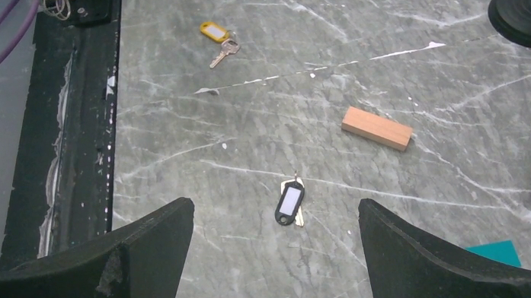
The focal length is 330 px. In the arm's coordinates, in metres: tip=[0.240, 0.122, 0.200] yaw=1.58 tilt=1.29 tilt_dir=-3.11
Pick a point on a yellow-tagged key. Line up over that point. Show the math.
Yellow-tagged key: at (212, 29)
Where the gripper would land: (295, 264)
Gap right in the image: about -0.113 m
Gap up in the image: about 0.318 m
Image right, in the arm's axes = (cos(yaw), sin(yaw)) = (cos(1.58), sin(1.58)) = (-0.009, 1.000)
Image up, in the arm's axes = (-sin(yaw), cos(yaw)) = (-1.000, -0.009)
Move = gap right * image right + gap up * image up = -0.113 * (-0.009, 1.000) + 0.318 * (-1.000, -0.009) = (-0.317, -0.116) m
New position = tip + move = (0.240, 0.122) + (-0.317, -0.116) = (-0.077, 0.006) m
Length of the move = sqrt((-0.317)^2 + (-0.116)^2) = 0.338 m
Already lined up (within 0.02 m)? 0.338 >= 0.02, so no
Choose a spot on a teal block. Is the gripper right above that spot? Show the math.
Teal block: at (499, 251)
Where the gripper would land: (295, 264)
Gap right in the image: about 0.192 m
Gap up in the image: about 0.008 m
Image right, in the arm's axes = (cos(yaw), sin(yaw)) = (cos(1.58), sin(1.58)) = (-0.009, 1.000)
Image up, in the arm's axes = (-sin(yaw), cos(yaw)) = (-1.000, -0.009)
Move = gap right * image right + gap up * image up = 0.192 * (-0.009, 1.000) + 0.008 * (-1.000, -0.009) = (-0.010, 0.192) m
New position = tip + move = (0.240, 0.122) + (-0.010, 0.192) = (0.230, 0.314) m
Length of the move = sqrt((-0.010)^2 + 0.192^2) = 0.192 m
Lined up (within 0.02 m)? 0.192 >= 0.02, so no
